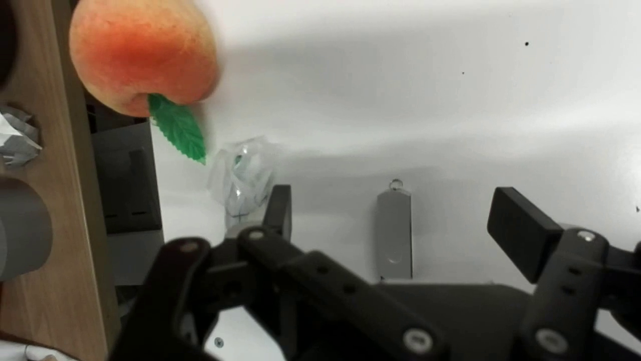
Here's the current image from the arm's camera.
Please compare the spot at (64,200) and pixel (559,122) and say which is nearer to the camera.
Pixel (559,122).
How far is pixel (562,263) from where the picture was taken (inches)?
3.7 inches.
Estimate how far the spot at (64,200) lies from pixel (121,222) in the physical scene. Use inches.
22.1 inches.
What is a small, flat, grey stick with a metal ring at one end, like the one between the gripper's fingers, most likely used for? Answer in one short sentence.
It looks like a USB flash drive, which is normally used to store and carry digital files.
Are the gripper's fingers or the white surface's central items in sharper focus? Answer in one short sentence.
The items in the centre look sharper, while the gripper is somewhat blurry.
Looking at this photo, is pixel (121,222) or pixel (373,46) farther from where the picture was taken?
Pixel (121,222).
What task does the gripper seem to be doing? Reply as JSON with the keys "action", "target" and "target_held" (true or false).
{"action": "reaching to pick up", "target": "small flat grey stick with a metal ring", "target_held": false}
